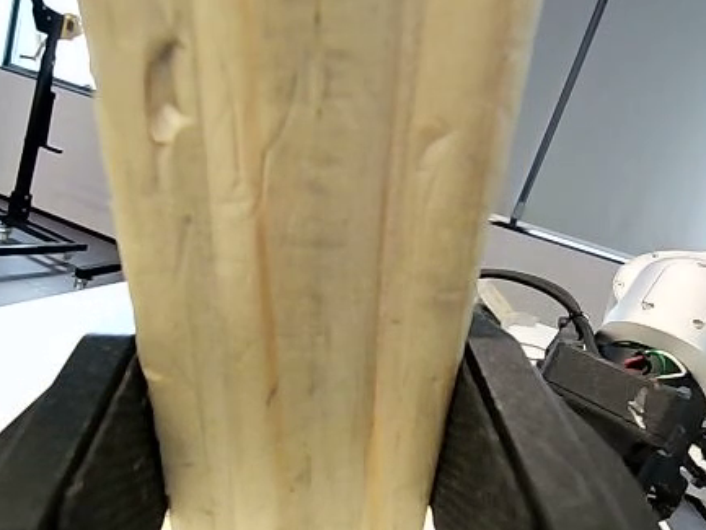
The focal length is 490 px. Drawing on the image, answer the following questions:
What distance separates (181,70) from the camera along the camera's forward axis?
51 mm

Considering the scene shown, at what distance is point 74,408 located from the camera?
0.191 feet

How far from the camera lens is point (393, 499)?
0.077 m

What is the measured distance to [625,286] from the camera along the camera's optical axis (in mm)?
274

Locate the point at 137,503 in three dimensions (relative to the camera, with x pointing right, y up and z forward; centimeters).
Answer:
(-3.0, -3.3, 6.7)

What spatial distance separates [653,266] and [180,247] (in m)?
0.253

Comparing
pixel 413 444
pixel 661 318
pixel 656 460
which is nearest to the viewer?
pixel 413 444

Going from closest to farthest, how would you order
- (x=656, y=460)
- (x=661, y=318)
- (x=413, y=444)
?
1. (x=413, y=444)
2. (x=656, y=460)
3. (x=661, y=318)

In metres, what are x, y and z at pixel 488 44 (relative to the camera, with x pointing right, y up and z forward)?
(0.014, 0.023, 0.053)

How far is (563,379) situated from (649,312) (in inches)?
2.73

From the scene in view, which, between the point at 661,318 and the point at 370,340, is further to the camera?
the point at 661,318

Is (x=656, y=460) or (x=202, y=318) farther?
(x=656, y=460)

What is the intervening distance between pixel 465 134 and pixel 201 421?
0.169ft

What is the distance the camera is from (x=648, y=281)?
24.2cm

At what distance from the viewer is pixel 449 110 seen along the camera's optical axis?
0.055 m

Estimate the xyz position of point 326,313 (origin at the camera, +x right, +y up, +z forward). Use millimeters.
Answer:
(-3, -6, 62)

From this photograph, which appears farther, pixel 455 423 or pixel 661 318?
pixel 661 318

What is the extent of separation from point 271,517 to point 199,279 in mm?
41

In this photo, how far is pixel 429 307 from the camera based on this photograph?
0.063m

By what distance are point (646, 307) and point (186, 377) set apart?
223 millimetres

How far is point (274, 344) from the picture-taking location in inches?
2.48

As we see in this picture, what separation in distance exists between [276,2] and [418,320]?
1.56 inches

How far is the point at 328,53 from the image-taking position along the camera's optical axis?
0.167 feet
